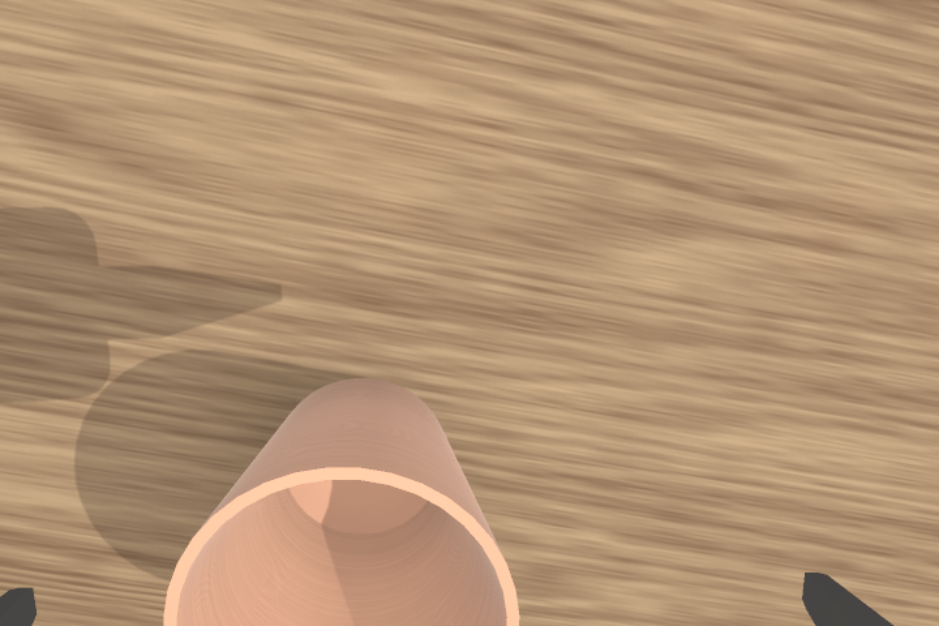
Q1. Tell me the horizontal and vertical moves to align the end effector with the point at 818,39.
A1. right: 0.121 m / up: 0.074 m

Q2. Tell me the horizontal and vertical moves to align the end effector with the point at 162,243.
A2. left: 0.086 m / up: 0.012 m

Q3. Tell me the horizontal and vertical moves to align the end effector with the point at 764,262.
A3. right: 0.110 m / up: 0.004 m

